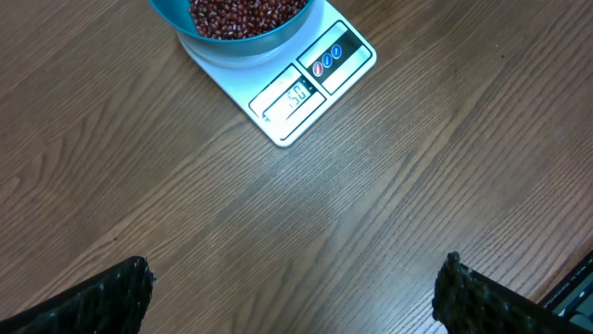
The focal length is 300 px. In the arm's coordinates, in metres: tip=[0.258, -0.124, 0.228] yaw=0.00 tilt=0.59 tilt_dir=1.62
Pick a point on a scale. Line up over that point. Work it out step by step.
Scale: at (284, 83)
Spot straight below the gripper: (303, 228)
Gap right in the image ≈ -0.022 m
Gap up in the image ≈ 0.156 m
Image right, in the arm's axes = (cos(yaw), sin(yaw)) = (cos(0.00), sin(0.00)) = (1.000, 0.000)
Image up, in the arm's axes = (-sin(yaw), cos(yaw)) = (0.000, 1.000)
Move = gap right × image right + gap up × image up = -0.022 × (1.000, 0.000) + 0.156 × (0.000, 1.000) = (-0.022, 0.156) m
New position = tip + move = (0.258, -0.124) + (-0.022, 0.156) = (0.236, 0.032) m
Length of the move = √((-0.022)² + 0.156²) = 0.158 m
Lined up before moving (within 0.02 m)? 0.158 ≥ 0.02, so no
